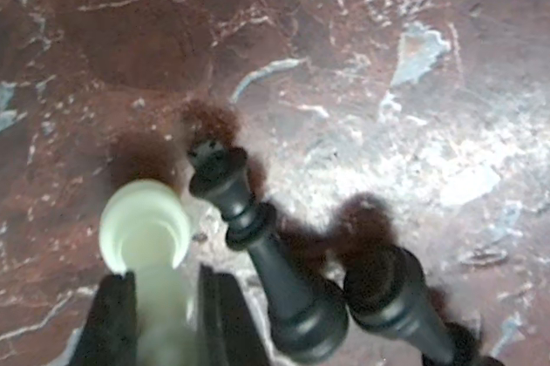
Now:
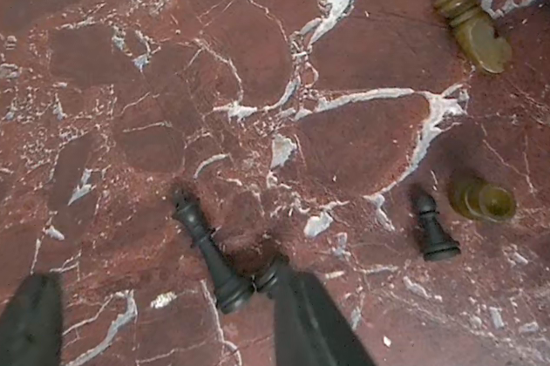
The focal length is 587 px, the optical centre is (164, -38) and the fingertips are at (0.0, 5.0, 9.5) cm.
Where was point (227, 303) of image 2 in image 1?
[292, 331]
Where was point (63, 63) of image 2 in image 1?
out of view
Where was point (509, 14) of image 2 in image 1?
out of view
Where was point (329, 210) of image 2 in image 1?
[496, 163]
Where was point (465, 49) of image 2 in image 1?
out of view
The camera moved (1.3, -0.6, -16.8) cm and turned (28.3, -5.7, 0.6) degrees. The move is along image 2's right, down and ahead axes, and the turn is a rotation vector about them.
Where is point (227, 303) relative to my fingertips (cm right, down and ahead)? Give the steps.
Match in image 1: (292, 331)
Lens distortion: small
Corrected for the turn = (292, 331) rotated by (-28.3, 5.7, -0.6) degrees = (486, 1034)
Parallax in y = 1034 - 303 = 731 px
Pixels from centre = 1034 - (-38) = 1072 px
Depth = (focal length × move down - pixels from centre × move ahead) / parallax = (587 × (-0.6) - 1072 × (-16.8)) / 731 = (-352.2 - (-18009.6)) / 731 = 17657.4 / 731 = 24.2 cm
Right of the camera ≈ 2.6 cm
Down from the camera ≈ 13.2 cm
Offset = (right, down, depth) - fingertips = (2.6, 13.2, 24.2) - (0.0, 5.0, 9.5) = (2.6, 8.2, 14.7) cm
Between the fingers? no
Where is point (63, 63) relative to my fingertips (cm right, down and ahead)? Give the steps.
Match in image 1: out of view, so can't triangulate
Depth ≈ 28.9 cm
Right of the camera ≈ -5.0 cm
Down from the camera ≈ 4.6 cm
Offset = (right, down, depth) - fingertips = (-5.0, 4.6, 28.9) - (0.0, 5.0, 9.5) = (-5.0, -0.4, 19.4) cm
Between the fingers? no
